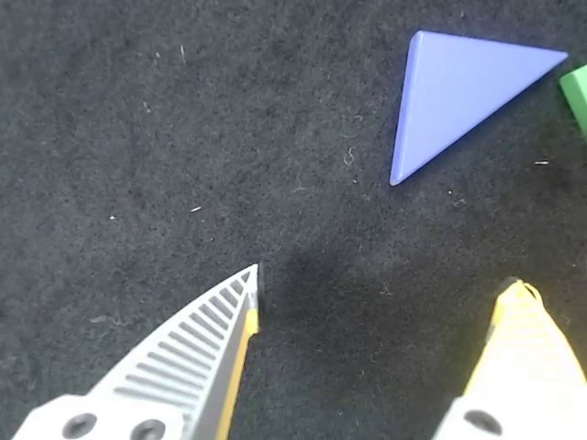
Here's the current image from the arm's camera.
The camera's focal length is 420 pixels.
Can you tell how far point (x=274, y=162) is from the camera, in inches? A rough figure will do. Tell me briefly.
The camera is separated from point (x=274, y=162) by 5in.
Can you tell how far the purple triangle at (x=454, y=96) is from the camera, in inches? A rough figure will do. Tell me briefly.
The camera is separated from the purple triangle at (x=454, y=96) by 5in.
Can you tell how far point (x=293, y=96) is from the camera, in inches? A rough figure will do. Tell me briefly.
The camera is separated from point (x=293, y=96) by 5in.
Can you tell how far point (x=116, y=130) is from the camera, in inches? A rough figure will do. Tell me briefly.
The camera is separated from point (x=116, y=130) by 5in.
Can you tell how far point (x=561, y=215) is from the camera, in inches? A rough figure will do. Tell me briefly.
The camera is separated from point (x=561, y=215) by 5in.
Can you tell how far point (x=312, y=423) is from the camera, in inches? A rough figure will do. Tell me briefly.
The camera is separated from point (x=312, y=423) by 6in.
